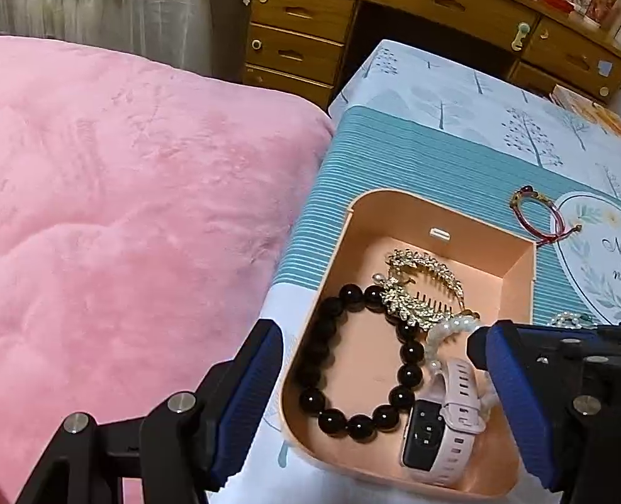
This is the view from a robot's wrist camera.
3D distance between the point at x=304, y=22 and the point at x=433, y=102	32.2 inches
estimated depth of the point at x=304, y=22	40.6 inches
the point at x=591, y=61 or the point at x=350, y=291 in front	the point at x=350, y=291
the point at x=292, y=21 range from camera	41.0 inches
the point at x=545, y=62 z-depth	34.1 inches
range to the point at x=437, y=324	9.1 inches
